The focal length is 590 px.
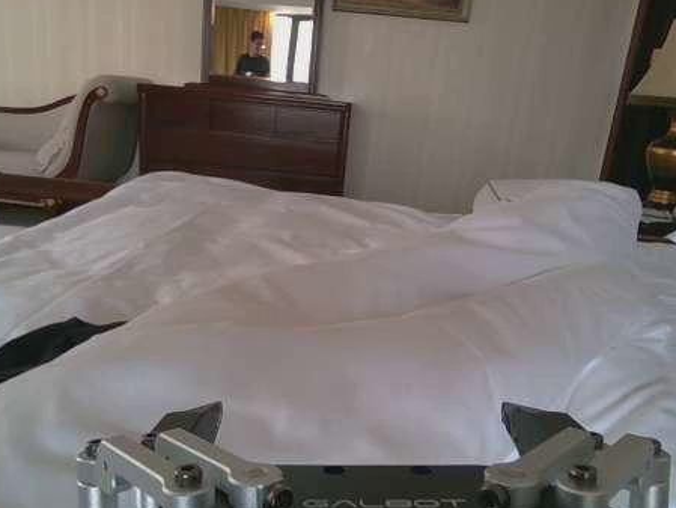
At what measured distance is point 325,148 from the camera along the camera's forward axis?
3.181 meters

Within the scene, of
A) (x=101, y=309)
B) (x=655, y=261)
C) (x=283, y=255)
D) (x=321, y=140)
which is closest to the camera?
(x=101, y=309)

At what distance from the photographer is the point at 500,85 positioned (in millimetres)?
3504

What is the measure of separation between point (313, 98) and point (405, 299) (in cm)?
282.2

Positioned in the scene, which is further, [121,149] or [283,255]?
[121,149]

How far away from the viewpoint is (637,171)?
339.1 centimetres

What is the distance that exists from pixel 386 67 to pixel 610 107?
134.2 centimetres

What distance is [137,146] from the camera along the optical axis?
344.0 centimetres

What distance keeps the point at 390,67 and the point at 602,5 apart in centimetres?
123.1

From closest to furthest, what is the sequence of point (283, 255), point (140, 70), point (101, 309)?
point (101, 309)
point (283, 255)
point (140, 70)

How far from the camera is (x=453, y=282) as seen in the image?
0.472 metres

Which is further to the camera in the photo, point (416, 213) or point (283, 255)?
point (416, 213)

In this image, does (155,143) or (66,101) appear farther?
(66,101)

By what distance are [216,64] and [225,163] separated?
69.7 centimetres

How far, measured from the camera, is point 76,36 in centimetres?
354.7

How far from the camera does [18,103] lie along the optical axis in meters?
3.659

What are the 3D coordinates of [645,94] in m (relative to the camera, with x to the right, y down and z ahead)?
(1.185, -0.615, 2.292)

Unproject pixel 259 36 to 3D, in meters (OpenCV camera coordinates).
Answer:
(-0.453, -1.255, 3.458)

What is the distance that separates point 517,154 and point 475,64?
1.939ft

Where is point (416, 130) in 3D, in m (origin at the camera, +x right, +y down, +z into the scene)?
(0.472, -0.743, 3.593)

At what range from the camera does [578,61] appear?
3.448 m

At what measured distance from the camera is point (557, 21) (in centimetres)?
340.1

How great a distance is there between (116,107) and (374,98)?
145.7 centimetres
